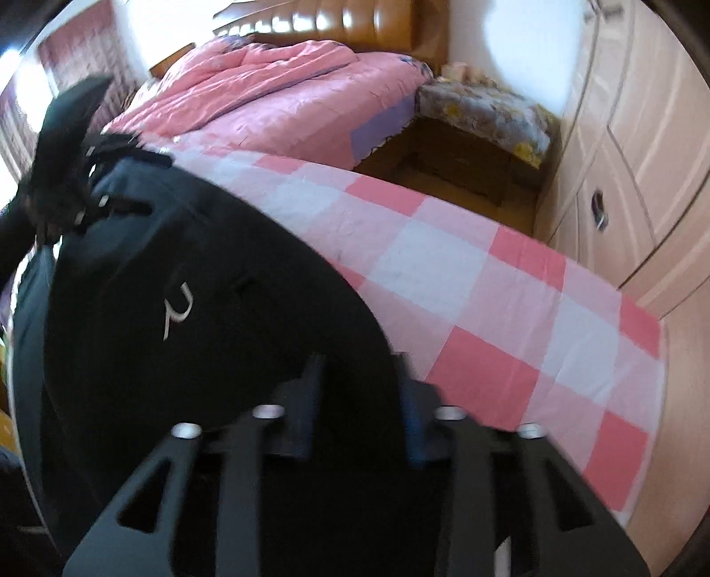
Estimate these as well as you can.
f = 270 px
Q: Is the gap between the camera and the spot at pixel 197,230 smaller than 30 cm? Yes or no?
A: yes
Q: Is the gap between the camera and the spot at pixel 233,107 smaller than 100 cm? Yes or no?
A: yes
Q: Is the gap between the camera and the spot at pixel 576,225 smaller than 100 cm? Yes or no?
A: yes
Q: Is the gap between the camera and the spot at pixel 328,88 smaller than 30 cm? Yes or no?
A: no
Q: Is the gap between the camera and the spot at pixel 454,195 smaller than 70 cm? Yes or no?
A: no
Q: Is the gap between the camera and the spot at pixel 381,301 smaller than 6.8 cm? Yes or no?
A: no
